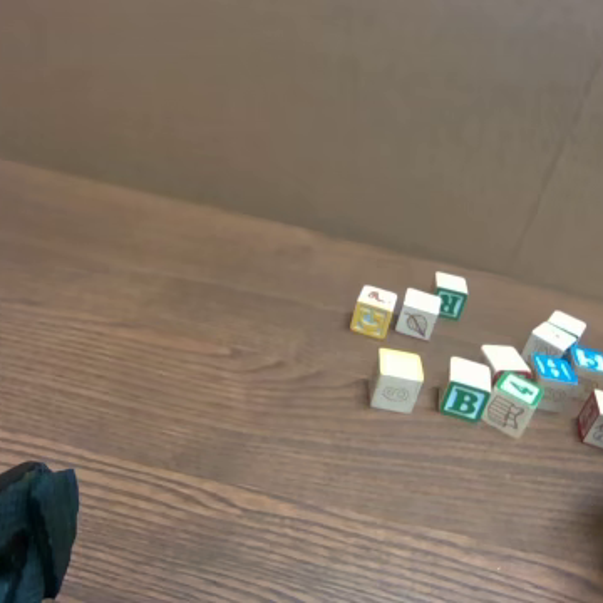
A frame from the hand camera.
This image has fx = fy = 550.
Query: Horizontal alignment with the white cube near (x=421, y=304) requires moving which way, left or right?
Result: right
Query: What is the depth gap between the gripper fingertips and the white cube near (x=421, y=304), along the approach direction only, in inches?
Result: 13.5 inches
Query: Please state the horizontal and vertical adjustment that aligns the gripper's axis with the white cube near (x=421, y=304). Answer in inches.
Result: 3.2 inches right, 5.2 inches down
